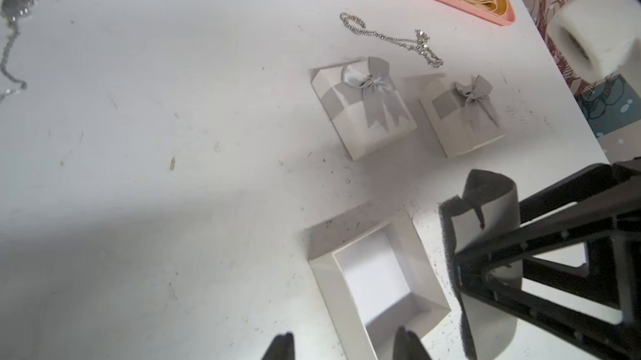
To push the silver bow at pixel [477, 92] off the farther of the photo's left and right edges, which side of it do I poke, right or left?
Right

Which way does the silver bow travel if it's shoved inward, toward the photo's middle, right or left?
Left

